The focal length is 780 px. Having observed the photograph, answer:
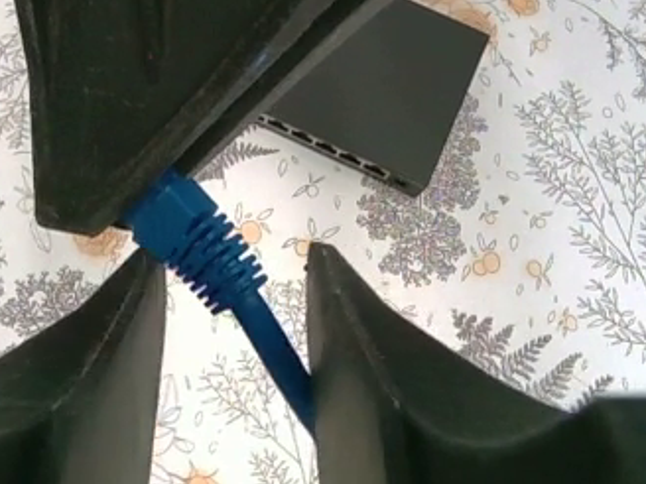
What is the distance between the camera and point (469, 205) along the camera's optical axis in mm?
442

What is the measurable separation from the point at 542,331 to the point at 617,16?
20.3 cm

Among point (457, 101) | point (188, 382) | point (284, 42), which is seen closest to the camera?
point (284, 42)

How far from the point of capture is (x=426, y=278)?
0.430 m

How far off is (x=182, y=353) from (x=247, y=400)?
0.041 meters

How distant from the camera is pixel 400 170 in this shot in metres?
0.415

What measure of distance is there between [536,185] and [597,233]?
0.137 feet

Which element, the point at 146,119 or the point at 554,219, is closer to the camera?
the point at 146,119

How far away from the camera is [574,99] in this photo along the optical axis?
1.527ft

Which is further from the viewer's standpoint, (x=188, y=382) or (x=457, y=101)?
(x=457, y=101)

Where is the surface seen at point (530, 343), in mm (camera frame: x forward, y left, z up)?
(431, -109, -53)

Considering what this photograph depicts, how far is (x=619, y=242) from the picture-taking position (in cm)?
45.0

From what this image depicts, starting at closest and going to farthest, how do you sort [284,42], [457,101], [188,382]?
[284,42]
[188,382]
[457,101]

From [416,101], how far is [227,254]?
0.310 meters

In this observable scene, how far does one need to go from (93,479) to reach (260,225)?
35.5 cm

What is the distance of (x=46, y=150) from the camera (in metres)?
0.128

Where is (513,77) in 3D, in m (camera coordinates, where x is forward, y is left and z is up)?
(0.463, -0.112, 0.098)

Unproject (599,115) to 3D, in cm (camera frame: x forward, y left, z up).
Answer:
(46.6, -16.1, 7.5)

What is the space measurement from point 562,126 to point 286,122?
0.165 meters

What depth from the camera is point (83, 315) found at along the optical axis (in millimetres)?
103

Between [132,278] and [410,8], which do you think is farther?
[410,8]

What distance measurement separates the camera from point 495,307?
0.432m

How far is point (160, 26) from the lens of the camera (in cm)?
11.6
